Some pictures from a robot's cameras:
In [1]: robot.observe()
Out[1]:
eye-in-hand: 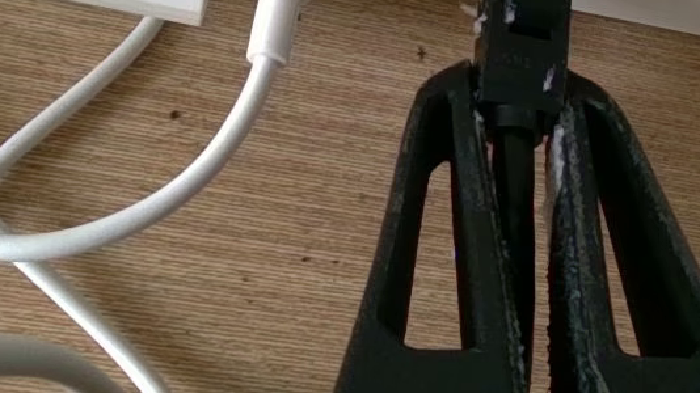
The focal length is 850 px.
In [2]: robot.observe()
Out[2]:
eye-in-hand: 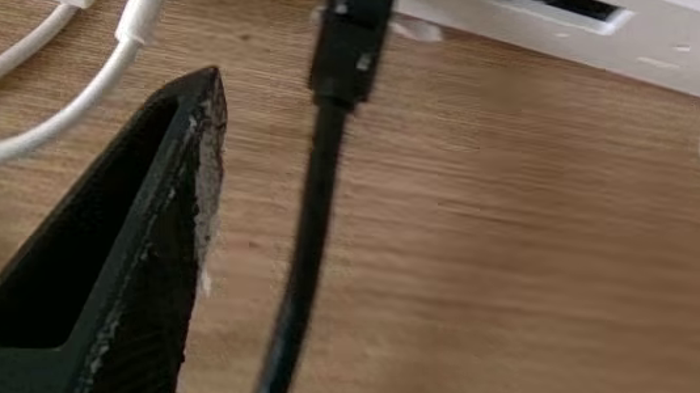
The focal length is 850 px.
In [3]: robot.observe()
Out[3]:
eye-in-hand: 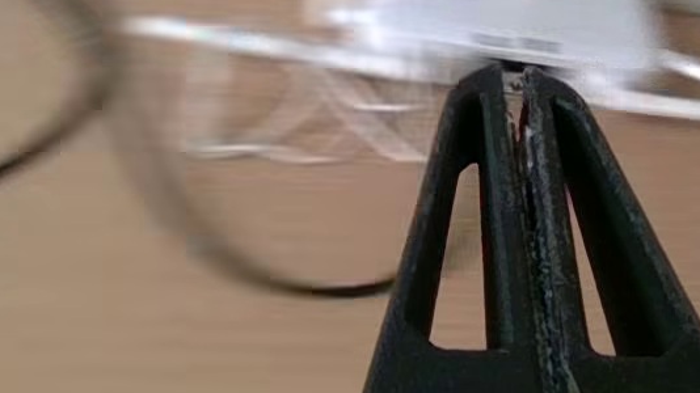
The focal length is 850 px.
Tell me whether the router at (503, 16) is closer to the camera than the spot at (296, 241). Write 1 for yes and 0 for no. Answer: 0
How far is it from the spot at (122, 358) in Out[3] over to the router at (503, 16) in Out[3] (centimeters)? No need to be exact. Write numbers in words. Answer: Thirty-one centimetres
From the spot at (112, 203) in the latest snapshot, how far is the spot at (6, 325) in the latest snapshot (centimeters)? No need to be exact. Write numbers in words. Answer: Eight centimetres
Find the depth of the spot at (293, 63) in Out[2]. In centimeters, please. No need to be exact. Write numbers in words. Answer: Sixteen centimetres
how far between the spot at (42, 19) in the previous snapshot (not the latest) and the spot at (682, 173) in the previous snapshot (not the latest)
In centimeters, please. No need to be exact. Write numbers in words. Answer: Thirteen centimetres
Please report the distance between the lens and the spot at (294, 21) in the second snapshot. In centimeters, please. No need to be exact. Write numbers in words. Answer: Sixteen centimetres
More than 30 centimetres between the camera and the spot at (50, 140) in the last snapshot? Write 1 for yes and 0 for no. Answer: 1
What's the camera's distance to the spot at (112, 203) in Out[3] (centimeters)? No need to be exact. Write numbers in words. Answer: Forty-five centimetres
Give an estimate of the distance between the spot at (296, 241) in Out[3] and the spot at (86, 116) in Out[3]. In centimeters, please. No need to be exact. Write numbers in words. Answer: Fourteen centimetres
